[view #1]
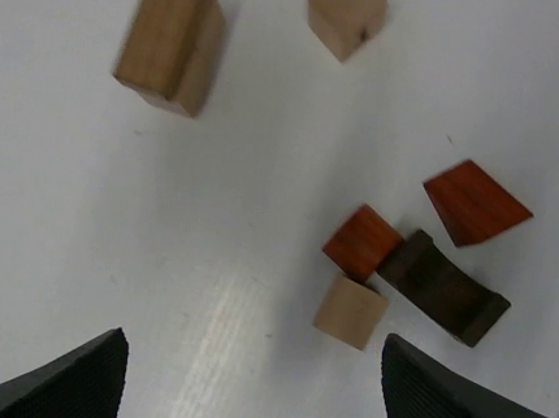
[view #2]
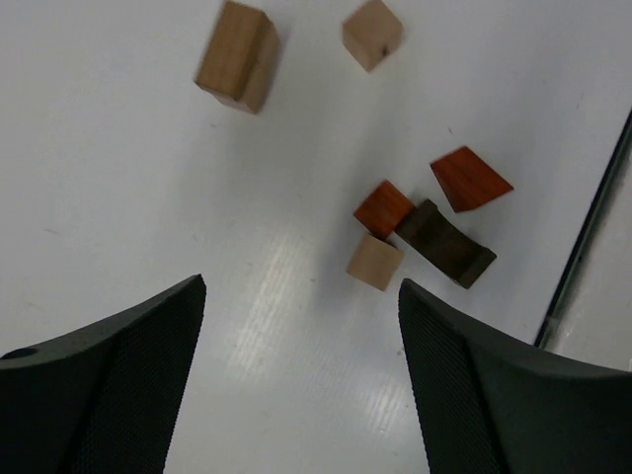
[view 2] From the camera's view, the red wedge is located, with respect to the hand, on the right.
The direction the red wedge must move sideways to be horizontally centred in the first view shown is left.
